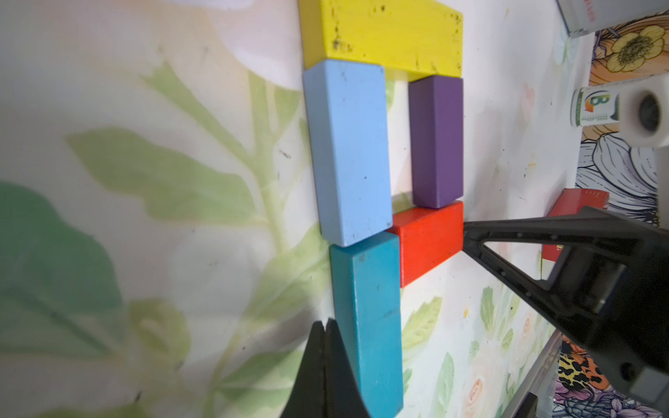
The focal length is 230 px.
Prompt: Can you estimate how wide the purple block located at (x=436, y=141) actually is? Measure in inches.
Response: about 1.2in

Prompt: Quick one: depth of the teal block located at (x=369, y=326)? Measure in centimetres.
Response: about 10.2cm

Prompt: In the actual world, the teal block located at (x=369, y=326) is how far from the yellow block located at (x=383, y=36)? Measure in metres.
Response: about 0.110m

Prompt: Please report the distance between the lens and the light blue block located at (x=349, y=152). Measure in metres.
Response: about 0.086m

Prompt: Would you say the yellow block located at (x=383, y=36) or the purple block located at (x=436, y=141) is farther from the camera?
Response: the purple block

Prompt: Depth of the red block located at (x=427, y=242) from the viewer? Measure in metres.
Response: about 0.122m

